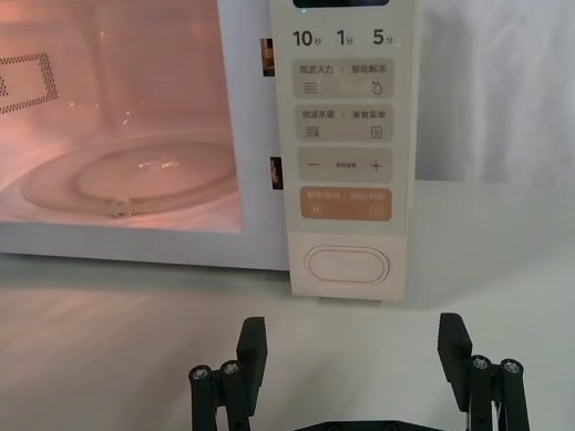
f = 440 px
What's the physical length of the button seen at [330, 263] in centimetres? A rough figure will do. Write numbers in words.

six centimetres

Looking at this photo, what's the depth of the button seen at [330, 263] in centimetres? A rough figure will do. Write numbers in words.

thirty centimetres

